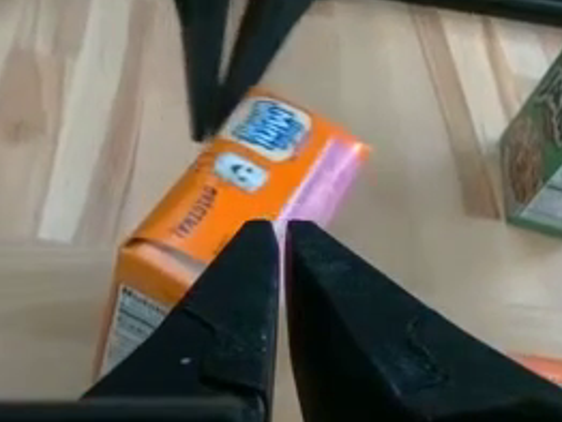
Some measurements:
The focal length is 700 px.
Prompt: Before I pick it up, is the printed logo at x=271, y=125 wider than 33 mm? (Y/N)
Response: N.

Prompt: What distance is the printed logo at x=271, y=125 from the camera at?
Response: 200 mm.

Prompt: Range to the orange box at x=271, y=172?
Response: 189 mm.

